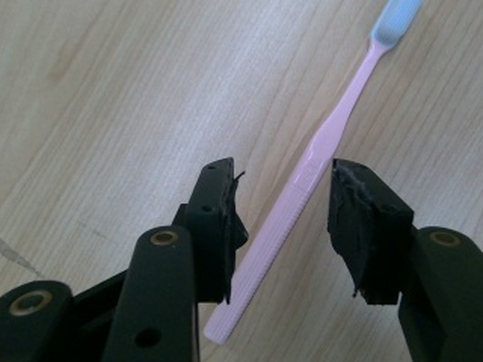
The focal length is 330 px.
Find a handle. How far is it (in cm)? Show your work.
Location: (286, 214)
Edge pixels: (212, 340), (381, 42)
Size in the image = sqrt((381 - 212)^2 + (340 - 42)^2) = 343 px
Actual size ≈ 15.9 cm
Depth = focal length * actual size / size in the image = 330 * 15.9 / 343 = 15.3 cm
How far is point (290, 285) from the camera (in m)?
0.156
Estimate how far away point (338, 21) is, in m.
0.149
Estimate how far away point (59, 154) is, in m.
0.160
